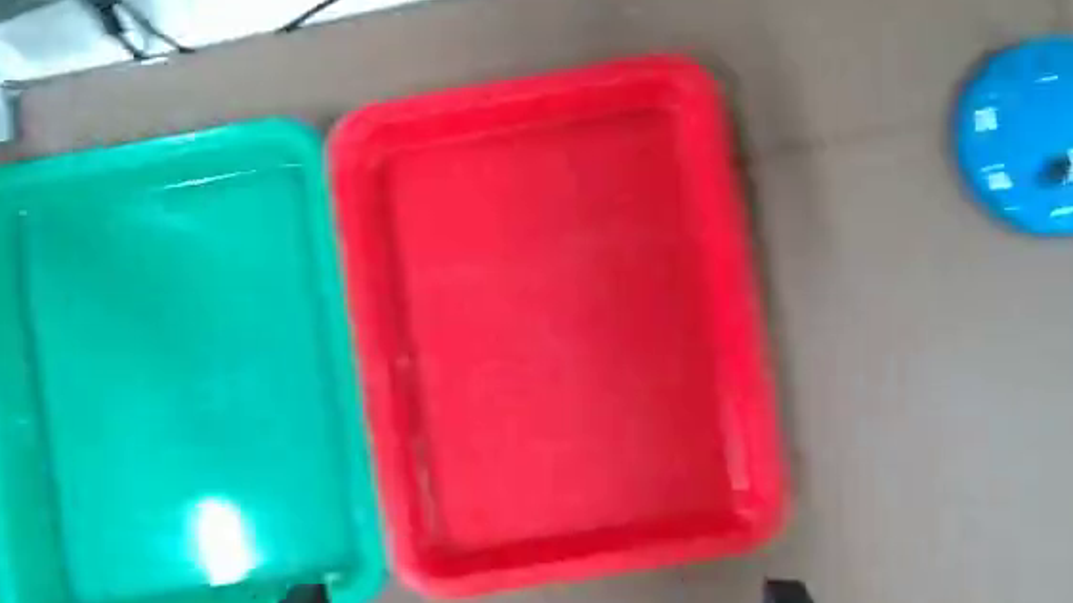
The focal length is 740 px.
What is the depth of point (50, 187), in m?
0.51
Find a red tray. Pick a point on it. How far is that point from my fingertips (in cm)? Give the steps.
Where the fingertips would meet: pixel (553, 586), depth ≈ 15.6 cm
Red tray: pixel (556, 306), depth ≈ 51.5 cm
Ahead = object depth - fingertip depth = 51.5 - 15.6 = 35.9 cm
Right of the fingertips ≈ -1.8 cm
Down from the fingertips ≈ -7.0 cm
Total distance = √(ahead² + right² + down²) = √(35.9² + (-1.8)² + (-7.0)²) = 36.6 cm
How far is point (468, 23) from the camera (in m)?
0.53
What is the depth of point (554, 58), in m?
0.52
